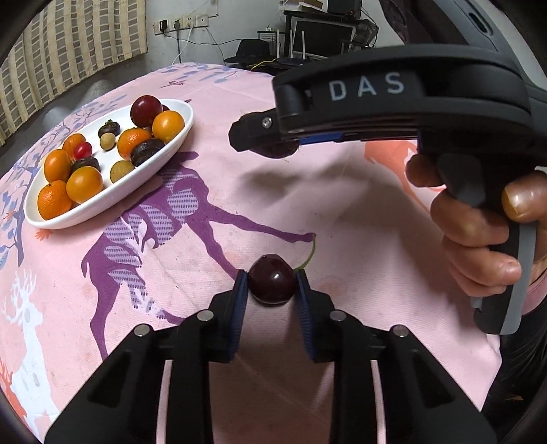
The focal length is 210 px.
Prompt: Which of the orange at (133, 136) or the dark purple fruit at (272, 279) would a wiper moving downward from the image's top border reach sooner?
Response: The orange

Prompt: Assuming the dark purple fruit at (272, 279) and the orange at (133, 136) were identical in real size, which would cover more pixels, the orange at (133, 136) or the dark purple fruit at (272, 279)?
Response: The dark purple fruit

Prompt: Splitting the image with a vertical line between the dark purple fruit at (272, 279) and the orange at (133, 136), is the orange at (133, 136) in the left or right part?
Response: Left

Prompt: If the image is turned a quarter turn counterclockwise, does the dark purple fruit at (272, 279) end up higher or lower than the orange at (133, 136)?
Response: Higher

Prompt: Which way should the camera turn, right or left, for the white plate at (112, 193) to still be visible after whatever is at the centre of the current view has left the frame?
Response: Left

